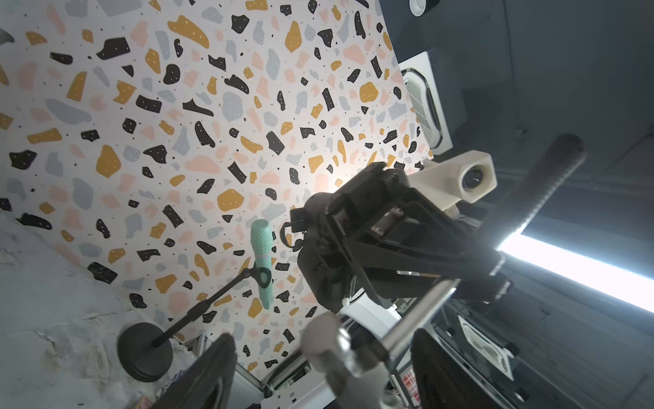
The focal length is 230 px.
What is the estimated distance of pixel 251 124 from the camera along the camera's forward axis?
0.574 metres

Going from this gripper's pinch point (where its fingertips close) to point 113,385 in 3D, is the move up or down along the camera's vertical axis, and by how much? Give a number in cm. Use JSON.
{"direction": "down", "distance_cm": 21.1}

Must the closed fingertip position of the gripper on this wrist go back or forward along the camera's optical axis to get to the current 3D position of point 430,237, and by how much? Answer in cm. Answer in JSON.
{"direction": "forward", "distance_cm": 4.9}

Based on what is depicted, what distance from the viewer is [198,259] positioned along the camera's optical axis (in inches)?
24.13

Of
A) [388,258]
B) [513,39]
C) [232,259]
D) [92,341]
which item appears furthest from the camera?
[513,39]

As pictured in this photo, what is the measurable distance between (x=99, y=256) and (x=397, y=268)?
68.4 cm

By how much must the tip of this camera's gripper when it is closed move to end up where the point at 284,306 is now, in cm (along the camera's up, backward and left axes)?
(-23.2, -63.9, 12.3)

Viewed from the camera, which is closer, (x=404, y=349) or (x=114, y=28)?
(x=404, y=349)

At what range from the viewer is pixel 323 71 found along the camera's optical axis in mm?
613

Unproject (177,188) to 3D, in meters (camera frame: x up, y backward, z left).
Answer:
(0.053, -0.552, 0.349)

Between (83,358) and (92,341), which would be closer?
(83,358)

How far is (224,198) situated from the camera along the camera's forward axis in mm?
597

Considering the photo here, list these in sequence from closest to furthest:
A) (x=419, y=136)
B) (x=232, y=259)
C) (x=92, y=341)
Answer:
(x=92, y=341), (x=232, y=259), (x=419, y=136)

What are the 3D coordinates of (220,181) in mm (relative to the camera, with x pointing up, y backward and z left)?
(74, -583, 258)

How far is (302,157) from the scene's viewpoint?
64.6 cm

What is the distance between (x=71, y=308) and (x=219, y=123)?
424 millimetres

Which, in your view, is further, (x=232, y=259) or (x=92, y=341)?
(x=232, y=259)

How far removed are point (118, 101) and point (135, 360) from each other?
1.562 feet

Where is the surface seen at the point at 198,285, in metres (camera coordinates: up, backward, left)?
(-0.186, -0.630, 0.342)

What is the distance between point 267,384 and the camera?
2.453 ft

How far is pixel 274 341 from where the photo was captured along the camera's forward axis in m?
0.749

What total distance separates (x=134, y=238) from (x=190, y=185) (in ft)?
0.574

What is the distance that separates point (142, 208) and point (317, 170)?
43.9 cm

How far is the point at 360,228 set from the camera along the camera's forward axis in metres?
0.166

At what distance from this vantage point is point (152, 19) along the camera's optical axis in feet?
1.496

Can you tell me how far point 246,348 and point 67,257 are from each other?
0.495 m

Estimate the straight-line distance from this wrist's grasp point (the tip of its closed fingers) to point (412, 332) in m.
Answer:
0.049
